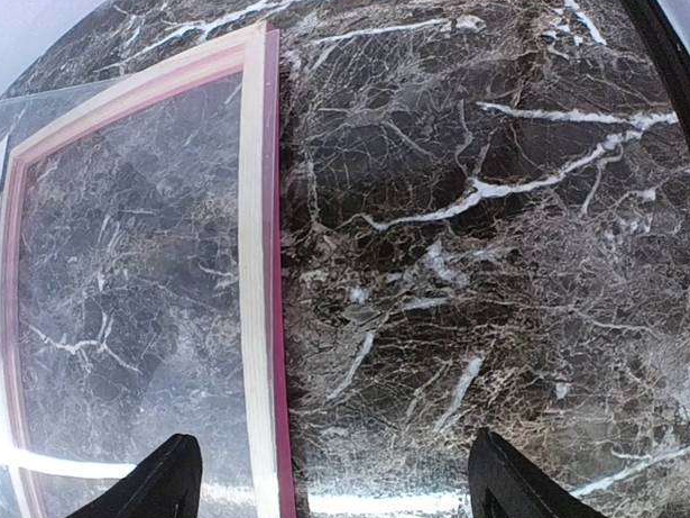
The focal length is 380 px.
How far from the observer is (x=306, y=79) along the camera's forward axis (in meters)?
0.21

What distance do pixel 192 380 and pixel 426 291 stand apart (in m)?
0.15

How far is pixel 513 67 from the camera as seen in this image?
0.18m

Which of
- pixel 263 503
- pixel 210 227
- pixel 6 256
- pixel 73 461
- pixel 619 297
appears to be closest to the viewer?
pixel 619 297

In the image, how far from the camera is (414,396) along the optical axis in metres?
0.18

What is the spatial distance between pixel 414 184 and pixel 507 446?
0.441ft

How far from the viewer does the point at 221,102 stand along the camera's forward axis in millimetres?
228

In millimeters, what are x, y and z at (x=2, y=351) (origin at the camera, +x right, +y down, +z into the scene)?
(-347, 93, 274)

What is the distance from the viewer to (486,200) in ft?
0.58

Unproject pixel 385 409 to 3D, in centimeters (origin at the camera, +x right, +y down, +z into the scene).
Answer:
(2.0, 7.4, 17.9)

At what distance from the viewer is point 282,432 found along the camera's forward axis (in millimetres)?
185

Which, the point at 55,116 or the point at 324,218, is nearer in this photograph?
the point at 324,218

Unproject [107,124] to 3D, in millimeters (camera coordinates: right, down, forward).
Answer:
(-198, -114, 266)

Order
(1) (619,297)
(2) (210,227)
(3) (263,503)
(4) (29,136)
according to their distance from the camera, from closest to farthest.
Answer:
(1) (619,297)
(3) (263,503)
(2) (210,227)
(4) (29,136)

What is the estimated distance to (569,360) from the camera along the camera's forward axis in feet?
0.51

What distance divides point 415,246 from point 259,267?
76 mm

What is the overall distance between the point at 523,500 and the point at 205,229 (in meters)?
0.21

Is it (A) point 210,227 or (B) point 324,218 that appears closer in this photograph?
(B) point 324,218

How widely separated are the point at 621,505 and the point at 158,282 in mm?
302

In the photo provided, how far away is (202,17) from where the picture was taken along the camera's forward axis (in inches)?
9.73

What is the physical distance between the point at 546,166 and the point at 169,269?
0.22 meters

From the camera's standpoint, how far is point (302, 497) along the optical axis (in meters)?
0.19
